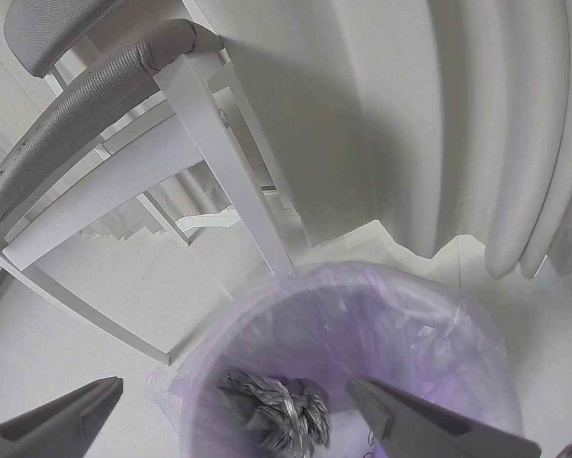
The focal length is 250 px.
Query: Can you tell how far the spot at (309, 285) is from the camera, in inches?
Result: Depth: 8.1 inches.
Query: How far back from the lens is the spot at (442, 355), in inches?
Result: Roughly 6.0 inches.
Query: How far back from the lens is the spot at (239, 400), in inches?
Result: It's 7.3 inches away.
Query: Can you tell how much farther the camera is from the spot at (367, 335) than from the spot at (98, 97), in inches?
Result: It's 3.8 inches farther away.
